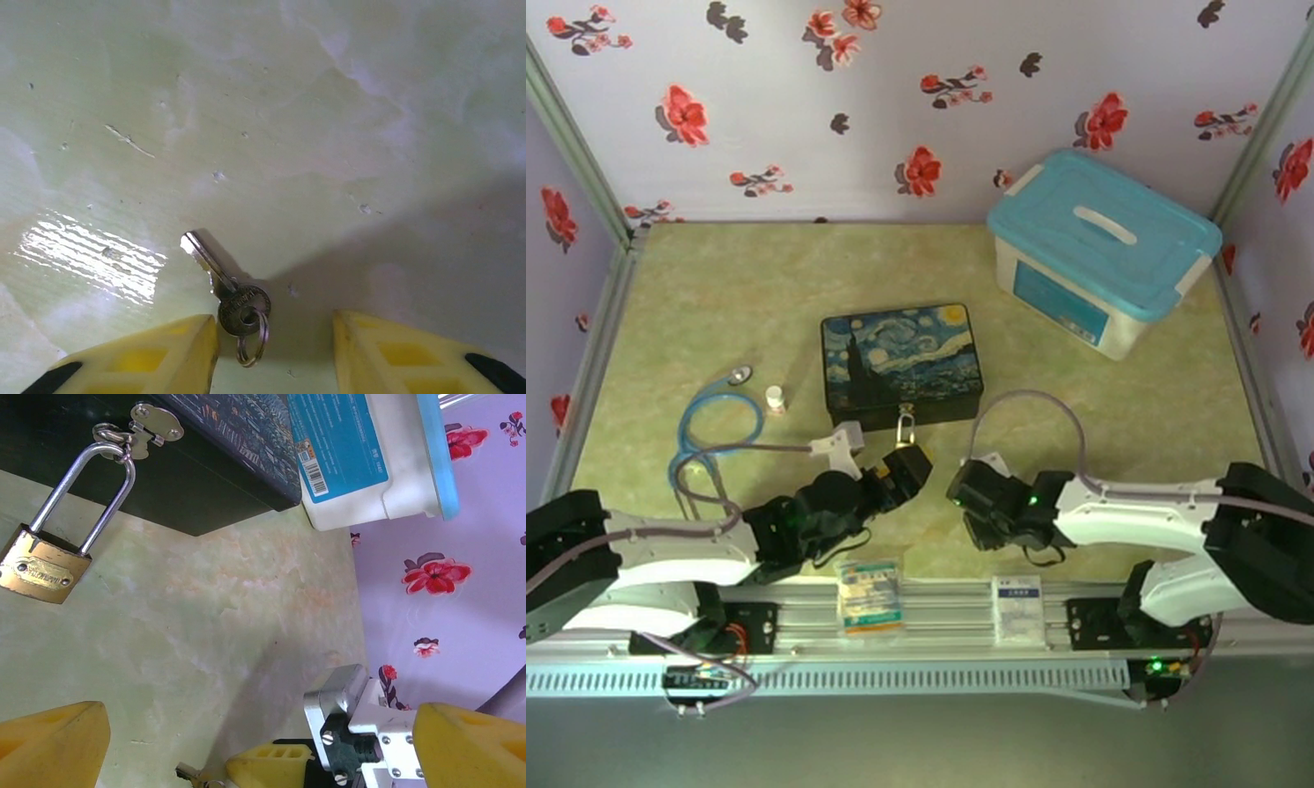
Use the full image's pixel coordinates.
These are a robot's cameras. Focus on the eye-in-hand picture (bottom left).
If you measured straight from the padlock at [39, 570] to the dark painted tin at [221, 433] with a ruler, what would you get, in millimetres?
~97 mm.
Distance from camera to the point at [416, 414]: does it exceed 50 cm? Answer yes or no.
No.
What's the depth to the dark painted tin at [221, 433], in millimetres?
~154 mm.
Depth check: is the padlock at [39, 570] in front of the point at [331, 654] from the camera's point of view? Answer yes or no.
Yes.
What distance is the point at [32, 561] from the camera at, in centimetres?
~13.5 cm.
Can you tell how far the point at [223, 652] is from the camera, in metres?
~0.264 m.
